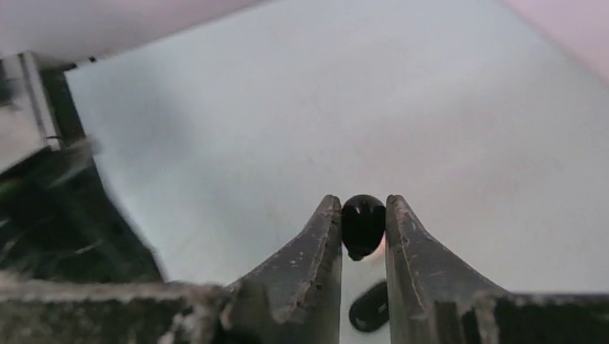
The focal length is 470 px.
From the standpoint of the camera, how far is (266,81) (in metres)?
0.725

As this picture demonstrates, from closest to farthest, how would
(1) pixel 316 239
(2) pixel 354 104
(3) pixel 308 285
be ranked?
(3) pixel 308 285 < (1) pixel 316 239 < (2) pixel 354 104

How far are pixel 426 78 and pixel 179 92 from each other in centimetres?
37.2

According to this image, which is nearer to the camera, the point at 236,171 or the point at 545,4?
the point at 236,171

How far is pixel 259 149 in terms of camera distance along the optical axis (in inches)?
25.69

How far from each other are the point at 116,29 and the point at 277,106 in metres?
0.353

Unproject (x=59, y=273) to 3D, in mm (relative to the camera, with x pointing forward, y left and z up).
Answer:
(276, 131, -54)

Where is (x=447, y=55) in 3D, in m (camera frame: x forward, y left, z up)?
(0.725, -0.228, 0.187)

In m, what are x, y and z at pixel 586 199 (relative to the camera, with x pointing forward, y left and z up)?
(0.556, -0.356, -0.036)

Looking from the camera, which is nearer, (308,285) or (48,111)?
(308,285)

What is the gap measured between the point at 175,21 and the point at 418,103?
48.4 cm

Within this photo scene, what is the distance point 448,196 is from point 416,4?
39.5 cm

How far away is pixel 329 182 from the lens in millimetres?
612

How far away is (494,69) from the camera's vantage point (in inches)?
27.45

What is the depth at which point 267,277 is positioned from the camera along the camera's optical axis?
87mm

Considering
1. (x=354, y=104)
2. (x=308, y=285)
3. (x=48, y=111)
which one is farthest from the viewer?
(x=48, y=111)

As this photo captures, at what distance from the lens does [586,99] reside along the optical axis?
2.124ft

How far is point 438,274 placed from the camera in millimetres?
83

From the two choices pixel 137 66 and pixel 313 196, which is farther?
pixel 137 66

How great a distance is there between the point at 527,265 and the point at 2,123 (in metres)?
0.505

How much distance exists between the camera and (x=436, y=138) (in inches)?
24.95

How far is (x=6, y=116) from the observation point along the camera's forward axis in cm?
21.6

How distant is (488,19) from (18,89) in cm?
75.2
